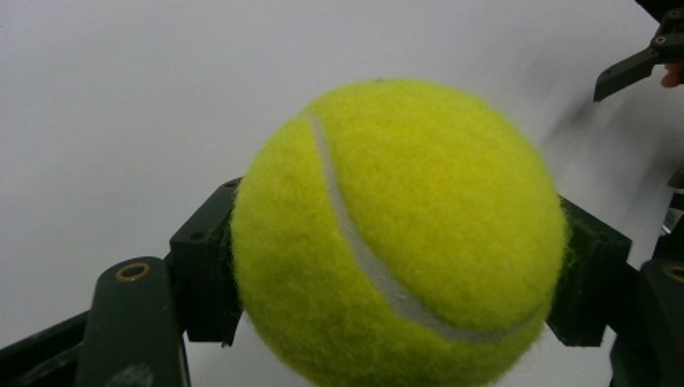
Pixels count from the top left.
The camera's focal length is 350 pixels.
Depth comparison between pixel <605, 299> and the ball located at <399, 237>: which is farther? Tell me briefly.
Pixel <605, 299>, by depth.
For pixel <186, 181> and pixel <654, 292>, which is farther from the camera? Tell me briefly.
pixel <186, 181>
Estimate, in the real 3D scene, the distance from the ball located at <399, 237> to pixel <642, 104>. [mm] Tell me briefly.
They're about 403 millimeters apart.
Report the point-to-point distance between pixel <607, 104> and pixel <605, 299>. [mm] Tell me briefly.
Close to 320 millimeters.
Depth of pixel <642, 104> from the viewer? [mm] Tell me briefly.
Around 329 millimeters.
i need the depth for pixel <52, 153>
[mm] Tell me briefly.
178 millimeters from the camera.
Find the depth of pixel <607, 104>. [mm] Tell me briefly.
The depth is 314 millimeters.
What distance separates pixel <18, 162> from the camera? [mm] Tell me briefly.
Depth: 173 millimeters.
